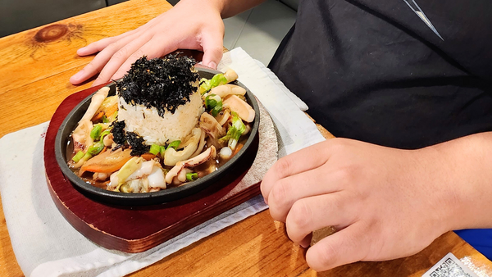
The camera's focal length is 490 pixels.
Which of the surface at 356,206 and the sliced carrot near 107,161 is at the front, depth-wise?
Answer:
the surface at 356,206
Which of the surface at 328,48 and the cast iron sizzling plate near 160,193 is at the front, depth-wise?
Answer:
the cast iron sizzling plate near 160,193
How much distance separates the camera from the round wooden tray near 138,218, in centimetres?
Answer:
55.1 centimetres
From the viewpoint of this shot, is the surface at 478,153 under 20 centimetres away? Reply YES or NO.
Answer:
NO
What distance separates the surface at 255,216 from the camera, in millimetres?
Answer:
580 millimetres
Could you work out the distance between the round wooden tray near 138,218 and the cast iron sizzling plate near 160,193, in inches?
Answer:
1.5 inches
